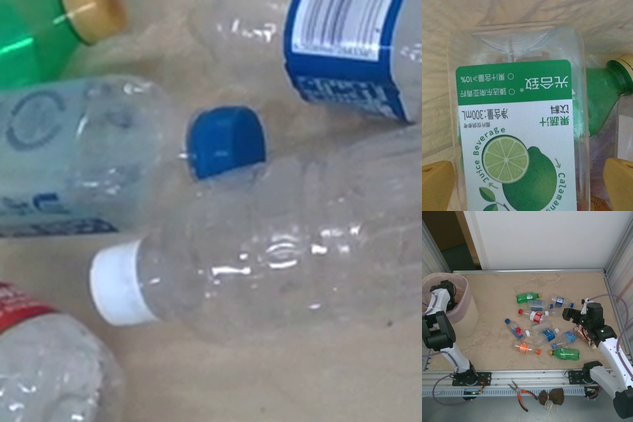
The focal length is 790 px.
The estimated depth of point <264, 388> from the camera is 29.3 centimetres.
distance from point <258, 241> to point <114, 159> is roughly 8.2 centimetres
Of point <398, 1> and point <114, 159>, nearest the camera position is point <398, 1>.
